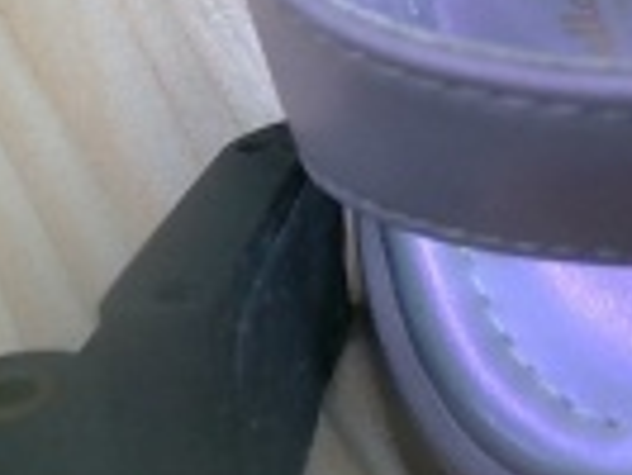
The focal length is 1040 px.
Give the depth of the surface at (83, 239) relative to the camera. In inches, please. Maybe 4.8 inches.
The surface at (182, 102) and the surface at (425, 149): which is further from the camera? The surface at (182, 102) is more distant.
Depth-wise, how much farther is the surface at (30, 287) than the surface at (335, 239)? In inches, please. About 1.2 inches.
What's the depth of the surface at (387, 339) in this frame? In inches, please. About 3.4 inches from the camera.
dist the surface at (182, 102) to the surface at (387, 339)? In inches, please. Somewhere around 2.1 inches.
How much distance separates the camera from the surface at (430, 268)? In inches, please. Its depth is about 3.3 inches.
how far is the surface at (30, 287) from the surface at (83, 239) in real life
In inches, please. I'd say 0.3 inches.
